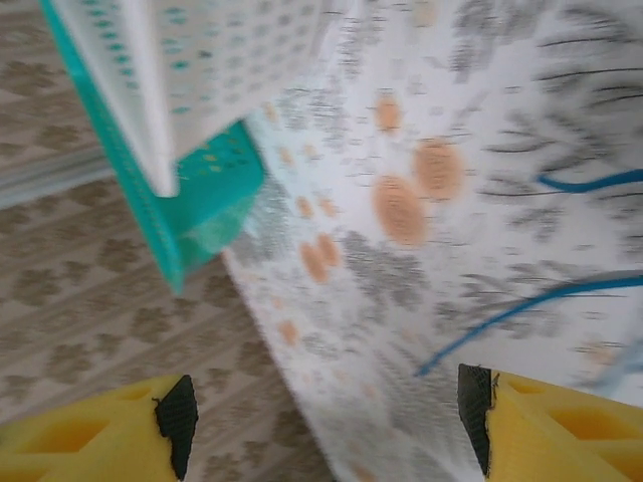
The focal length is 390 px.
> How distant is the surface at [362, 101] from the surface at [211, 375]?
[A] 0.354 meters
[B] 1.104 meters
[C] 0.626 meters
[C] 0.626 meters
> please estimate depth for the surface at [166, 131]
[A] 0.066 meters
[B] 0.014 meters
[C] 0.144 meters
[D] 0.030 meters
[C] 0.144 meters
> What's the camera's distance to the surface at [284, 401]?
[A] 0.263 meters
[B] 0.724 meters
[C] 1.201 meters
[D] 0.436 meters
[B] 0.724 meters
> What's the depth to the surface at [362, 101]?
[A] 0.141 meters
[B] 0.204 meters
[B] 0.204 meters
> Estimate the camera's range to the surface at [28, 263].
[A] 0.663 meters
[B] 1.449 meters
[A] 0.663 meters
